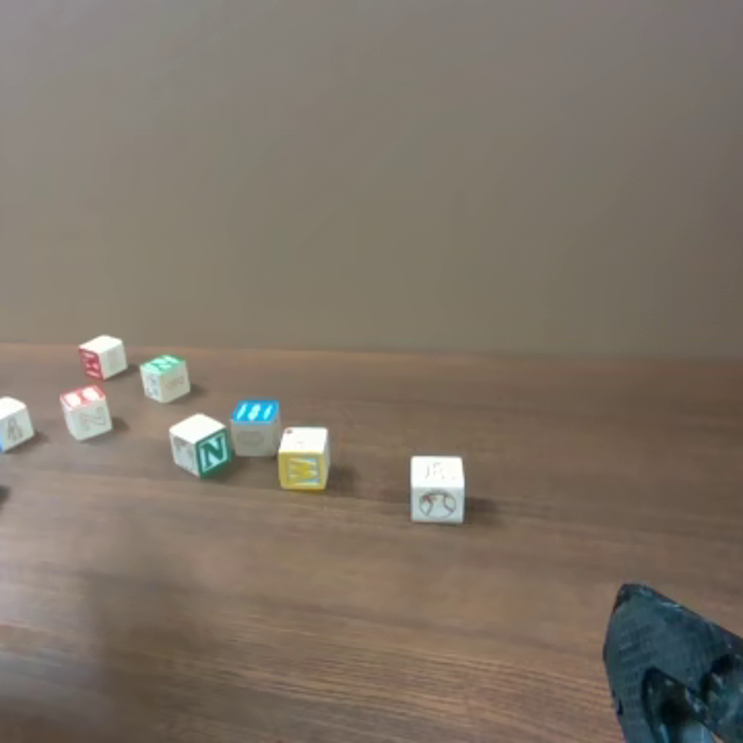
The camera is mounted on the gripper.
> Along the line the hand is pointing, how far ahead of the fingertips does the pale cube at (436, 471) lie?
265 millimeters
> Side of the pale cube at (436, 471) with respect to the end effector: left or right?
right
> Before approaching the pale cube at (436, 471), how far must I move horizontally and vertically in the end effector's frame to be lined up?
right: 88 millimeters, down: 149 millimeters
